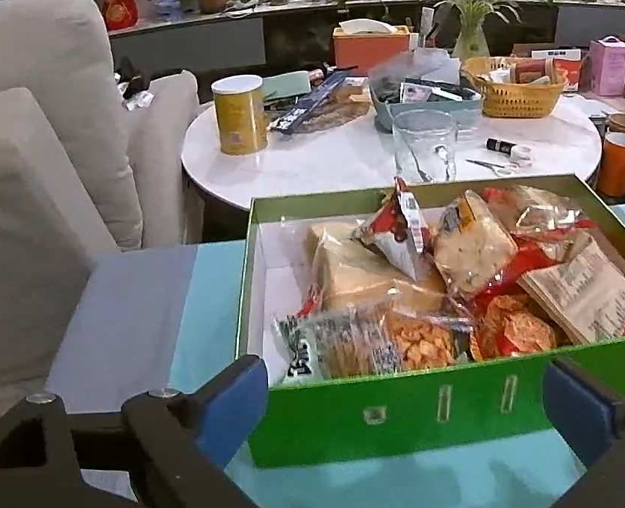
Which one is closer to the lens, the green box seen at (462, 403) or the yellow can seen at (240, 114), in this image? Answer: The green box.
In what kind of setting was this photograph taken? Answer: The photograph shows a cluttered indoor living area with a sofa and tables.
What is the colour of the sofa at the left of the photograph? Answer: Light grey
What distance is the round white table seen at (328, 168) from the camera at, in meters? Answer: 0.862 metres.
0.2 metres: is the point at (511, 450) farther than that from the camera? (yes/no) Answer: Yes.
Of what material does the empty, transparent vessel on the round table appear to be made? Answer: Clear glass or plastic
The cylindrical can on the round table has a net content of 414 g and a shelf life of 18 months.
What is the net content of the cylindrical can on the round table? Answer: 414 g
